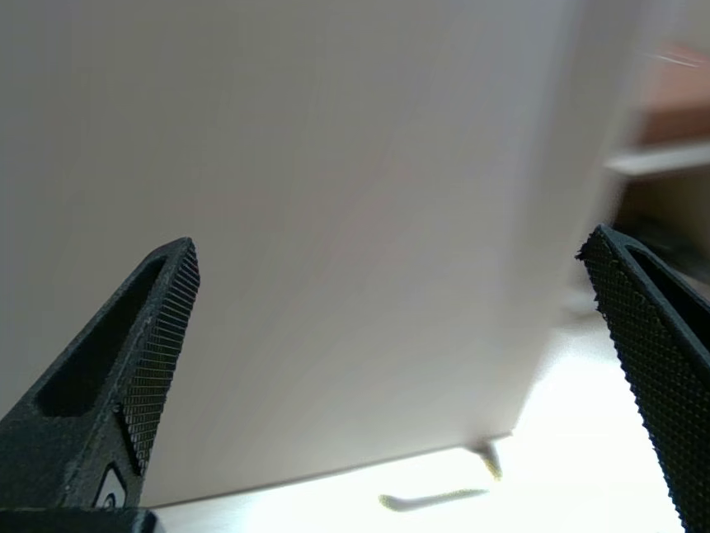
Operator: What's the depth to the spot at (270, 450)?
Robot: I'd estimate 86.5 cm.
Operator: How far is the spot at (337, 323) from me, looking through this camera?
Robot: That's 71.9 cm.
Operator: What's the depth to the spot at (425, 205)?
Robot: The camera is 63.5 cm from the spot at (425, 205).
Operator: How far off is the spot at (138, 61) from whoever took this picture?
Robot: Somewhere near 46.5 cm.
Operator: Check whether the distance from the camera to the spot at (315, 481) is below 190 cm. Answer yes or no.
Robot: yes
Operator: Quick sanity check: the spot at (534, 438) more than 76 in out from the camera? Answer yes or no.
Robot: no
